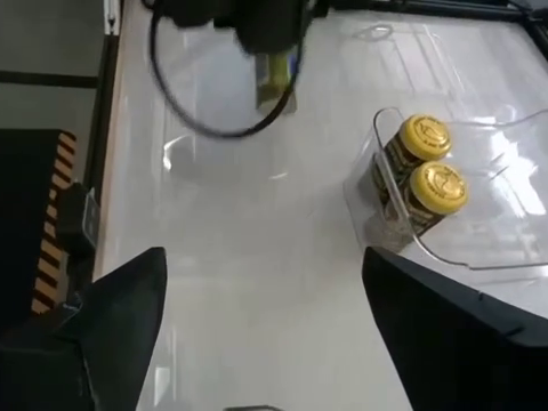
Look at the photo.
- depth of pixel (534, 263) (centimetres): 46.8
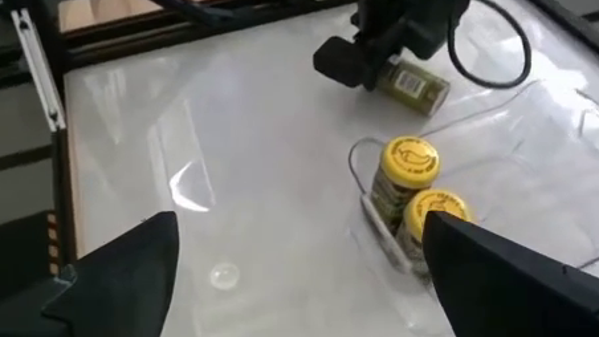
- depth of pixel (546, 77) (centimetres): 61.3
